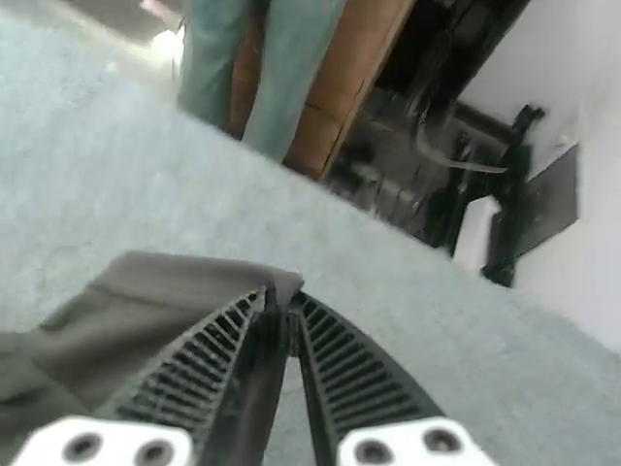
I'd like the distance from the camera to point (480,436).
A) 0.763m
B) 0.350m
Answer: B) 0.350m
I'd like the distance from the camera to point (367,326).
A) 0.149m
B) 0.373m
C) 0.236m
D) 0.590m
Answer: B) 0.373m
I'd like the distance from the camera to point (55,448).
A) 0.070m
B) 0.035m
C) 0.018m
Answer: A) 0.070m
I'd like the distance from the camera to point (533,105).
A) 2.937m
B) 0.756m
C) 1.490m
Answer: C) 1.490m
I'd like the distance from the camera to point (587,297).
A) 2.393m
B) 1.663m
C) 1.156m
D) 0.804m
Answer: D) 0.804m
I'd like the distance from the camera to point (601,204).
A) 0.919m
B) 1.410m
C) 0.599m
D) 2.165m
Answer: A) 0.919m
